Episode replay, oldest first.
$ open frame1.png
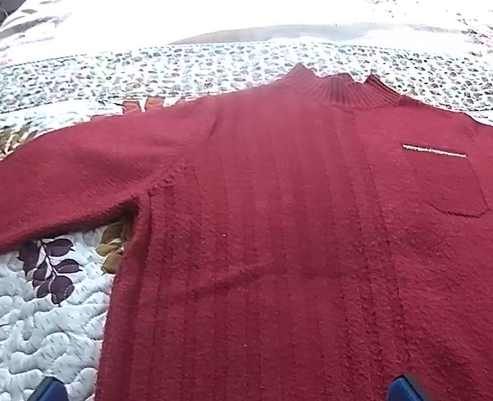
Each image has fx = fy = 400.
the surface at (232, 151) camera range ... 41.9 cm
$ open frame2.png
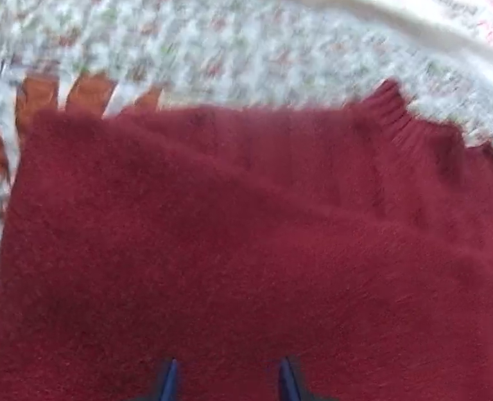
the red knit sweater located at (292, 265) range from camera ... 15.9 cm
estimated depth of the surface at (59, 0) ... 25.6 cm
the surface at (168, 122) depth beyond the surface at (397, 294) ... 3.2 cm
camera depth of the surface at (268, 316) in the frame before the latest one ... 28.3 cm
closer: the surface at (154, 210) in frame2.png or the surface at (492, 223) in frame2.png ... the surface at (154, 210) in frame2.png
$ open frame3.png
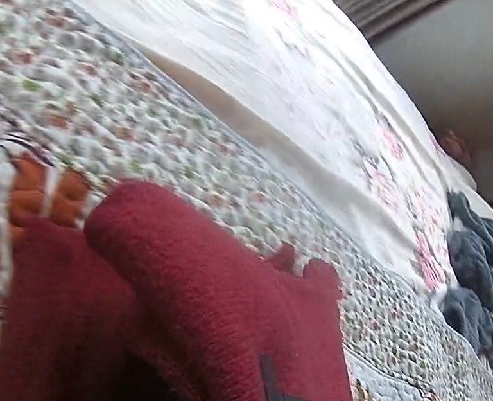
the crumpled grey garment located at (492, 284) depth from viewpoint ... 90.9 cm
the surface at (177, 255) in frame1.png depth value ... 31.8 cm
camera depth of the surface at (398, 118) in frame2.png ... 25.6 cm
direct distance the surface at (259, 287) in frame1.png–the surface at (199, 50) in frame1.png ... 44.7 cm
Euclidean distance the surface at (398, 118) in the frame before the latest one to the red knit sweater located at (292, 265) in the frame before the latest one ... 15.5 cm
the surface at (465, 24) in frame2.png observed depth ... 48.9 cm
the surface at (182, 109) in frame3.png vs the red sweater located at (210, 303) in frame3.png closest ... the red sweater located at (210, 303) in frame3.png
